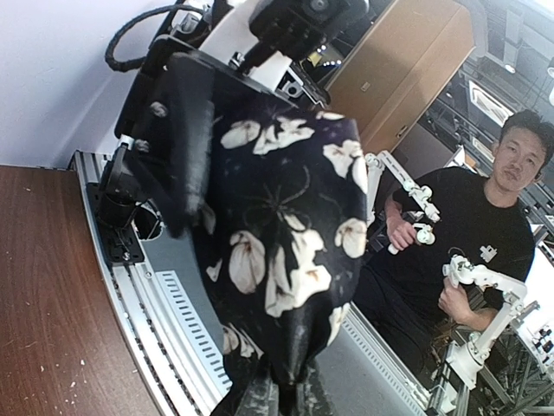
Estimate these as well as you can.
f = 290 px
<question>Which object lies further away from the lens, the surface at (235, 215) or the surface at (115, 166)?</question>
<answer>surface at (115, 166)</answer>
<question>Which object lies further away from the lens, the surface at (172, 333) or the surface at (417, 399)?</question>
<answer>surface at (417, 399)</answer>
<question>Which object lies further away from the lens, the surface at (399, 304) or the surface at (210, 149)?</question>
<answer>surface at (399, 304)</answer>
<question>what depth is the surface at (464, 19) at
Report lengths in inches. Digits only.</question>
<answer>66.9</answer>
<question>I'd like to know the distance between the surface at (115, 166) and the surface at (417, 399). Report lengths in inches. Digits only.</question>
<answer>31.2</answer>
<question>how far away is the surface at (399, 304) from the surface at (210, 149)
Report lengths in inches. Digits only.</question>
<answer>39.0</answer>
